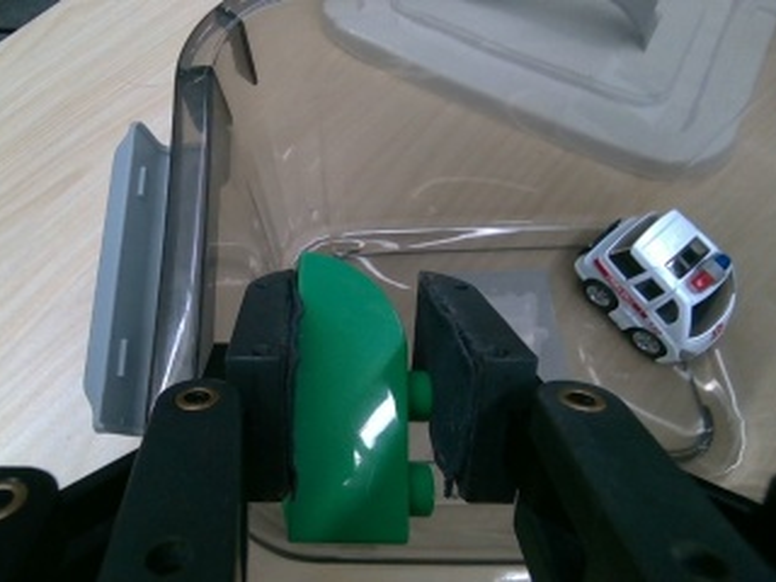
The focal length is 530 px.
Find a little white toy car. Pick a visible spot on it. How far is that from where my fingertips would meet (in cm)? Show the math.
Where the fingertips would meet: at (357, 326), depth: about 11.4 cm
Little white toy car: at (653, 267), depth: about 21.0 cm
Ahead = object depth - fingertip depth = 21.0 - 11.4 = 9.6 cm
Right of the fingertips: about 12.7 cm
Down from the fingertips: about -1.7 cm
Total distance = sqrt(ahead^2 + right^2 + down^2) = sqrt(9.6^2 + 12.7^2 + (-1.7)^2) = 16.0 cm
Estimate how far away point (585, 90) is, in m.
0.28
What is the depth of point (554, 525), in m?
0.07
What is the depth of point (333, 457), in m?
0.09
